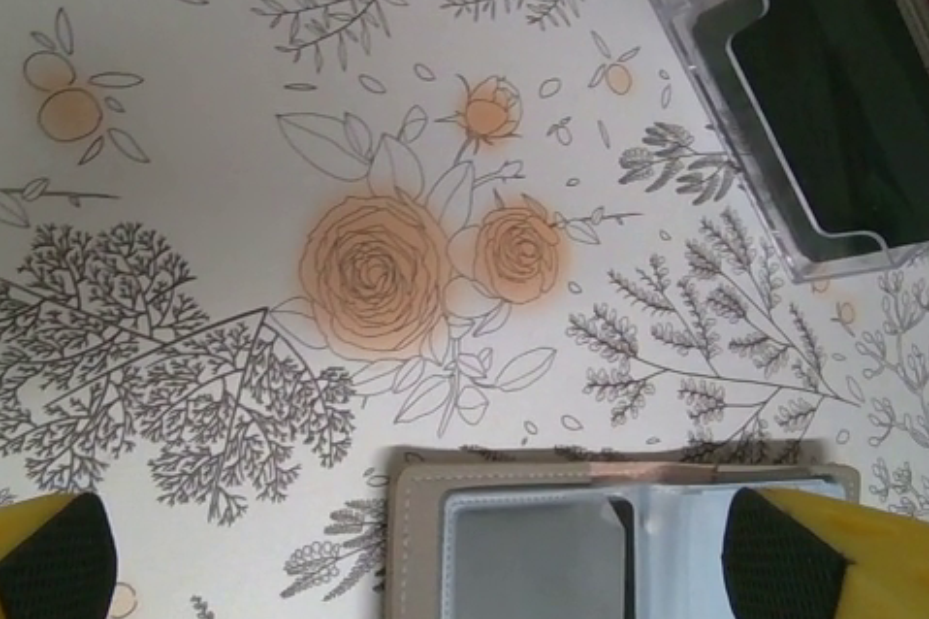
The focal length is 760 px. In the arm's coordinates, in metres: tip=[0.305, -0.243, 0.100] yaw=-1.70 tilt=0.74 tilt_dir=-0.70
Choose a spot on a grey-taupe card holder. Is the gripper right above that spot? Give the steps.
Grey-taupe card holder: pixel (557, 586)
Spot straight below the gripper: (248, 454)
Offset right in the picture ≈ 0.076 m
Offset up in the picture ≈ -0.035 m
Picture right, in the arm's axes = (cos(yaw), sin(yaw)) = (cos(-1.70), sin(-1.70)) = (-0.129, -0.992)
Picture up, in the arm's axes = (-sin(yaw), cos(yaw)) = (0.992, -0.129)
Move = offset right × picture right + offset up × picture up = 0.076 × (-0.129, -0.992) + (-0.035) × (0.992, -0.129) = (-0.045, -0.071) m
Target = tip + move = (0.305, -0.243) + (-0.045, -0.071) = (0.260, -0.314) m
Distance to move = √((-0.045)² + (-0.071)²) = 0.084 m
Lined up (within 0.02 m)? 0.084 ≥ 0.02, so no
